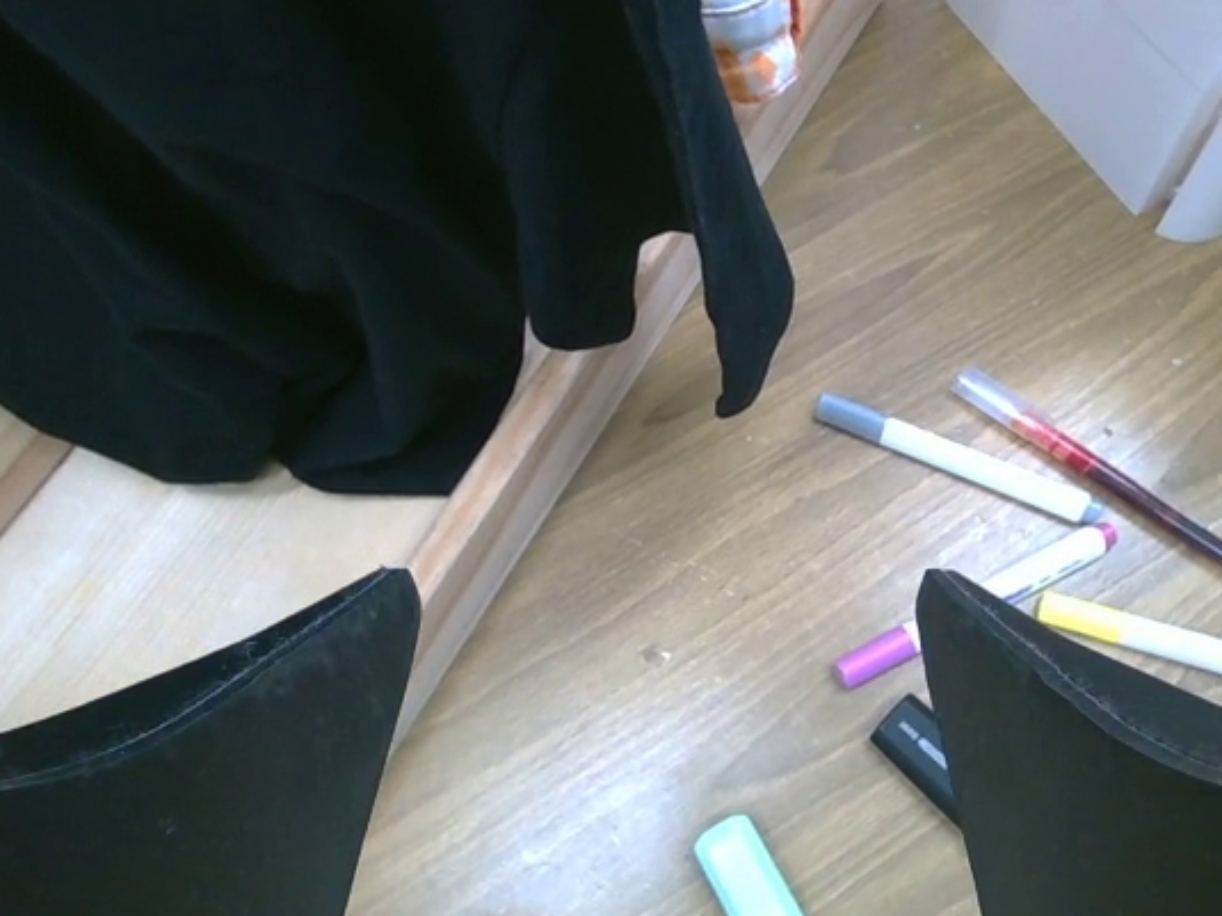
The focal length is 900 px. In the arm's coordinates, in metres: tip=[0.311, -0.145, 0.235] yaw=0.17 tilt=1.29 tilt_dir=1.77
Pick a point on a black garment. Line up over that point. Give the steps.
Black garment: at (288, 161)
Where the gripper would land: (742, 748)
Gap right in the image: about -0.102 m
Gap up in the image: about 0.122 m
Image right, in the arm's axes = (cos(yaw), sin(yaw)) = (cos(0.17), sin(0.17)) = (0.986, 0.169)
Image up, in the arm's axes = (-sin(yaw), cos(yaw)) = (-0.169, 0.986)
Move = gap right * image right + gap up * image up = -0.102 * (0.986, 0.169) + 0.122 * (-0.169, 0.986) = (-0.121, 0.103) m
New position = tip + move = (0.311, -0.145) + (-0.121, 0.103) = (0.190, -0.042) m
Distance to move = sqrt((-0.121)^2 + 0.103^2) = 0.159 m
Already lined up (within 0.02 m)? 0.159 >= 0.02, so no
